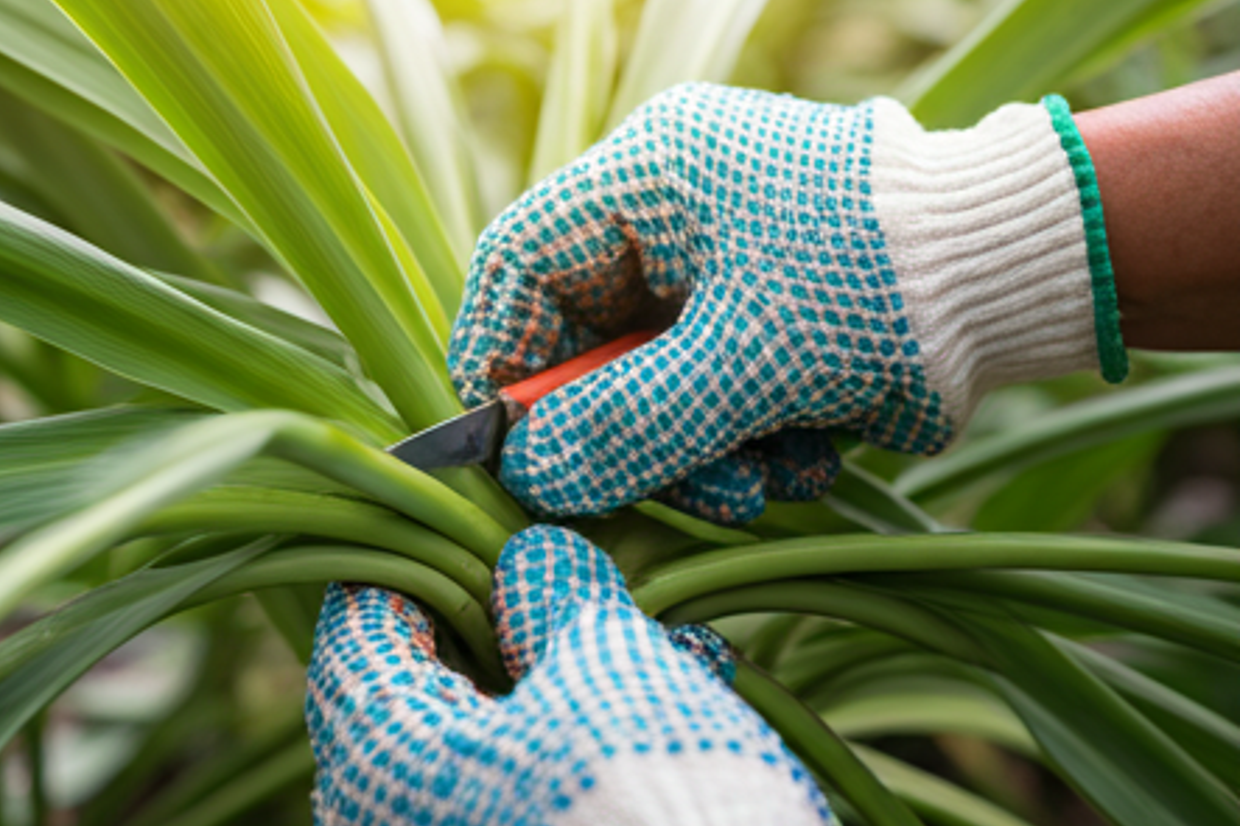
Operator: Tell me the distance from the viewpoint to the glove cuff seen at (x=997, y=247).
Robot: 39.8cm
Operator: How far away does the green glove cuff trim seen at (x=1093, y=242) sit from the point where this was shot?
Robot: 39.6cm
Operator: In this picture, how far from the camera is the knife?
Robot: 39.7cm
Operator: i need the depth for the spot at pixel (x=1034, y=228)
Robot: 39.8cm
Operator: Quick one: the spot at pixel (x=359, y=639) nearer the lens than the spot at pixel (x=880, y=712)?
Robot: Yes
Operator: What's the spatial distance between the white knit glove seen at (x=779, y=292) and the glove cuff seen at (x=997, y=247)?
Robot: 6.3cm
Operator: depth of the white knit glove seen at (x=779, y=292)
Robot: 39.3cm
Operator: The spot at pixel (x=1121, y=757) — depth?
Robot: 41.0cm
